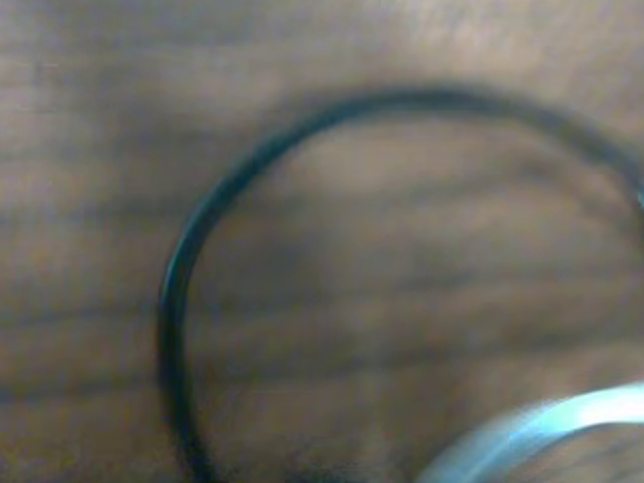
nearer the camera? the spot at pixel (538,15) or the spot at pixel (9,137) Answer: the spot at pixel (9,137)
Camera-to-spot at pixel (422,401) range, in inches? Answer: roughly 4.9 in
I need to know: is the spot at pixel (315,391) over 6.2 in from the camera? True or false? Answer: false
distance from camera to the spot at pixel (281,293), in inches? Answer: roughly 4.9 in
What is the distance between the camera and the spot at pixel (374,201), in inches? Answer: roughly 5.3 in
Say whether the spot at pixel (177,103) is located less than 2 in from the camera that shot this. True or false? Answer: false
